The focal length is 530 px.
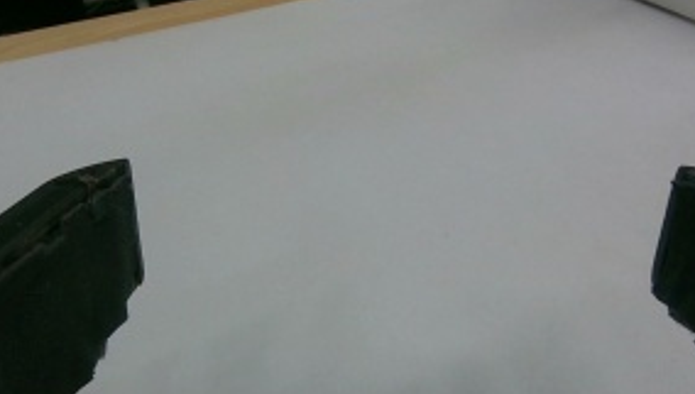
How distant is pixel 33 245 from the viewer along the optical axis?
65 mm

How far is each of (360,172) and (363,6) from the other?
0.676ft

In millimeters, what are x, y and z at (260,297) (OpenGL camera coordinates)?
(-33, -38, -205)

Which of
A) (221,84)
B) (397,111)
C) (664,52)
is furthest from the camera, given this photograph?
(664,52)

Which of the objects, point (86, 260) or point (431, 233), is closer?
point (86, 260)

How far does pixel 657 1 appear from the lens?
1.312 ft

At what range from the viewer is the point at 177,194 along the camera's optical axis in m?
0.25

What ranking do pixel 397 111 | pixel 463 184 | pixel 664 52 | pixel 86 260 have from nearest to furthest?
pixel 86 260 < pixel 463 184 < pixel 397 111 < pixel 664 52

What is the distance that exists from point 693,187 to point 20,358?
96 mm

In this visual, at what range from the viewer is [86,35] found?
417 mm

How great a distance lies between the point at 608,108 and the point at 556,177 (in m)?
0.08

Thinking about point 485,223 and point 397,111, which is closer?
point 485,223

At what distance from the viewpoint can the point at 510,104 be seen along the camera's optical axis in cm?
30.5

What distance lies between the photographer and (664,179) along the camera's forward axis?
25.5cm

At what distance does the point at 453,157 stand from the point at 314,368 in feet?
0.43

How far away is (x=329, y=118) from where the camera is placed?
0.29 m

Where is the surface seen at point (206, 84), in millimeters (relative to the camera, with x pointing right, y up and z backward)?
(-86, 69, -323)

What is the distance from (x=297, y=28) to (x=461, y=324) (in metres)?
0.26

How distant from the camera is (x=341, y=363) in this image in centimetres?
18.4

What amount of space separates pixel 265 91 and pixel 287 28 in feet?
0.29

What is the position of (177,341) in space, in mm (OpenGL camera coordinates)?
(-60, -51, -191)

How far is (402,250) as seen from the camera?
0.22 meters

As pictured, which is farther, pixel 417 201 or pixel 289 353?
pixel 417 201
